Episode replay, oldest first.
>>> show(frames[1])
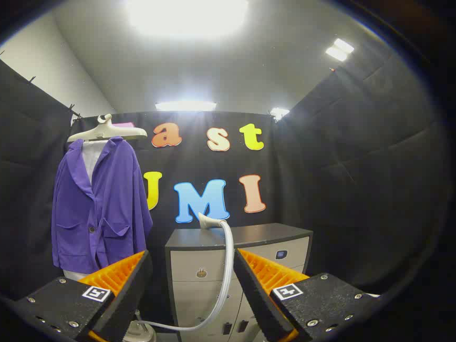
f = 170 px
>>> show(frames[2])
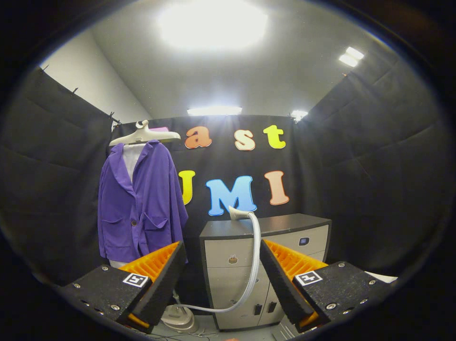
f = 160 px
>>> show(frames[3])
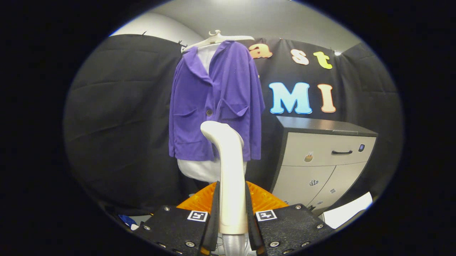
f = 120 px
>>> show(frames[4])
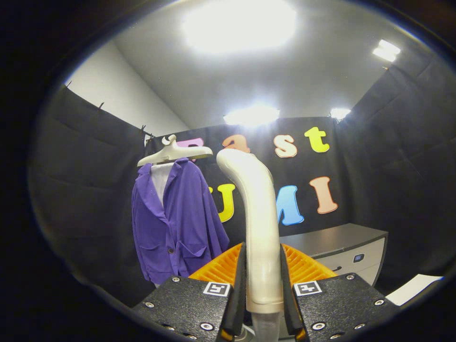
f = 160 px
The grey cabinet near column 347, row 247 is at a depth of 337mm.
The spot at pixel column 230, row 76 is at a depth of 2089mm.
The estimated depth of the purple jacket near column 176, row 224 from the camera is 485mm.
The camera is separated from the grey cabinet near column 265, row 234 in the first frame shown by 610mm.
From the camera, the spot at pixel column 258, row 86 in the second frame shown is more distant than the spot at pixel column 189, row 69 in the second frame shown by 527mm.
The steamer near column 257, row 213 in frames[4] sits 133mm from the camera.
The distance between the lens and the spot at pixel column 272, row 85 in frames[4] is 2264mm.
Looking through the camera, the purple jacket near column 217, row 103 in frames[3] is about 390mm away.
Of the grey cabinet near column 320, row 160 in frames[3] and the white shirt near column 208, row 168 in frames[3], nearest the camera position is the grey cabinet.
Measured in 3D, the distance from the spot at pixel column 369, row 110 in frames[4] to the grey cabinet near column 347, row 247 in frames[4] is 891mm.
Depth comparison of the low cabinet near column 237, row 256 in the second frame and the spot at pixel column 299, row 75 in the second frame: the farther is the spot at pixel column 299, row 75 in the second frame.
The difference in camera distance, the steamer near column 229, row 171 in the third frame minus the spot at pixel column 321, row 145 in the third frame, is -195mm.
